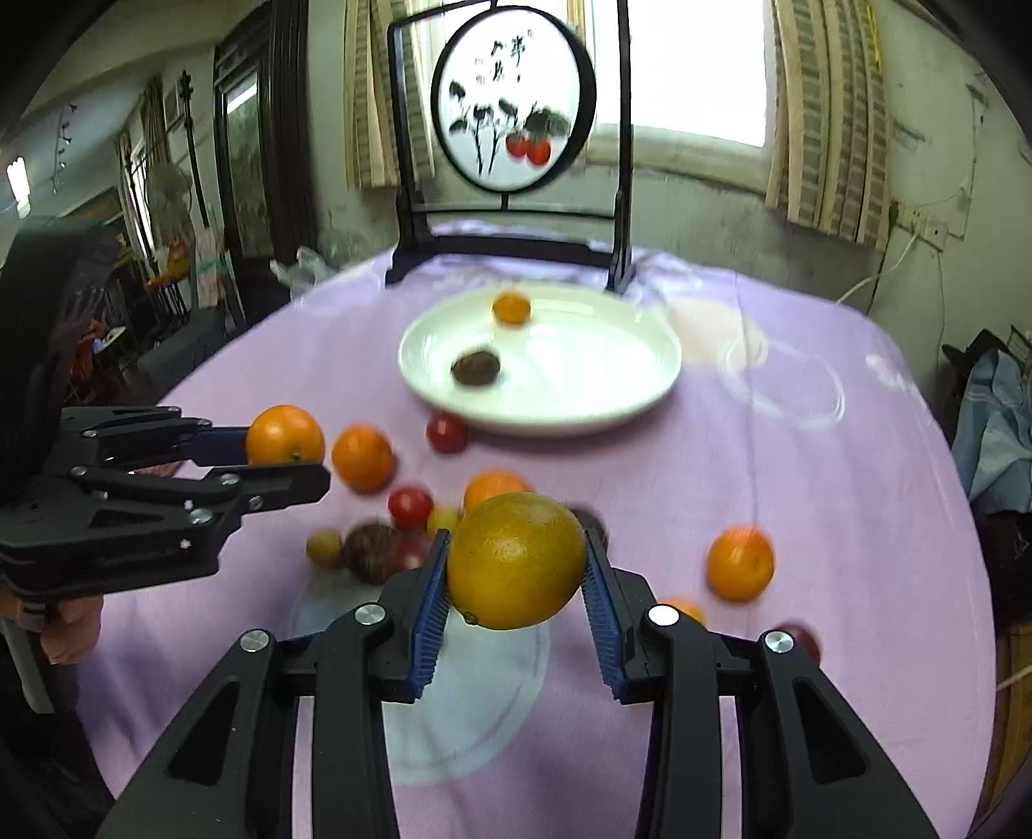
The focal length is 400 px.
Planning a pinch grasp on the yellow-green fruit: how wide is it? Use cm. 3.7 cm
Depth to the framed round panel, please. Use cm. 37.1 cm
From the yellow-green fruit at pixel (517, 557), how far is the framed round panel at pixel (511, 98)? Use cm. 54.4 cm
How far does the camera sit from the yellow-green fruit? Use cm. 9.6 cm
